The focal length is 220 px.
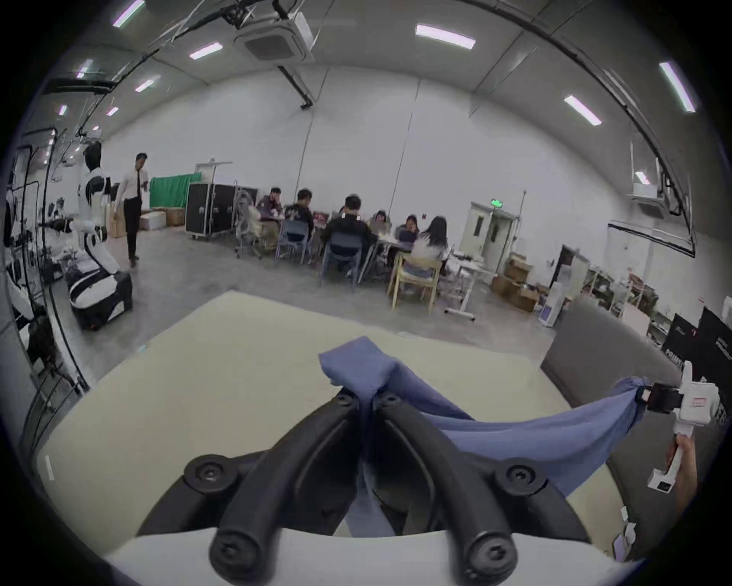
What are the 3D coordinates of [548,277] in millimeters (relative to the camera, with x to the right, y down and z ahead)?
(5985, -534, 5495)

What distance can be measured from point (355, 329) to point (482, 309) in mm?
3302

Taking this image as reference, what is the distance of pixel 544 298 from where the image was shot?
4554 mm

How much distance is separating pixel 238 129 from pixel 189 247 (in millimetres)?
4328

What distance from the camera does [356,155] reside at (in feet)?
15.86

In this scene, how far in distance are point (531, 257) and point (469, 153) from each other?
11.744 ft

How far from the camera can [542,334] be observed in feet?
10.07

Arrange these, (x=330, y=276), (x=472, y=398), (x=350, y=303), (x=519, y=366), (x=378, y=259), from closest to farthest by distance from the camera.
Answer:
(x=472, y=398) → (x=519, y=366) → (x=350, y=303) → (x=330, y=276) → (x=378, y=259)

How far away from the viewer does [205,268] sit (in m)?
2.58

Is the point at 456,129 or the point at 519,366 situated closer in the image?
the point at 519,366

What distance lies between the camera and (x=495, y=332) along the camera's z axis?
272.4 centimetres

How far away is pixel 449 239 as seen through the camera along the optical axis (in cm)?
541.0

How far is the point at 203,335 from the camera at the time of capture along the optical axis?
0.74 meters

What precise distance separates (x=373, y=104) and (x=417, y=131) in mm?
1391

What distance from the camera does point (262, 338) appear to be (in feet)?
2.75

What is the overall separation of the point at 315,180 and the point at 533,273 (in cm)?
702.9

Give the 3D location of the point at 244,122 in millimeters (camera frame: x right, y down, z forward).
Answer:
(-3660, -5191, 4496)

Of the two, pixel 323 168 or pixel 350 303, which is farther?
pixel 323 168

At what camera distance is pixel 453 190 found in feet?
16.25

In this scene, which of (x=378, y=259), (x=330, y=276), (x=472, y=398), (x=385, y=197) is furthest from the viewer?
(x=385, y=197)

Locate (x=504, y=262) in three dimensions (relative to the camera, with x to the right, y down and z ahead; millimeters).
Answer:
(4033, -932, 5483)

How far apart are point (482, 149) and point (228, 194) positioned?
6548 mm

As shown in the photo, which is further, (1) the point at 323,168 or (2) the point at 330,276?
(1) the point at 323,168
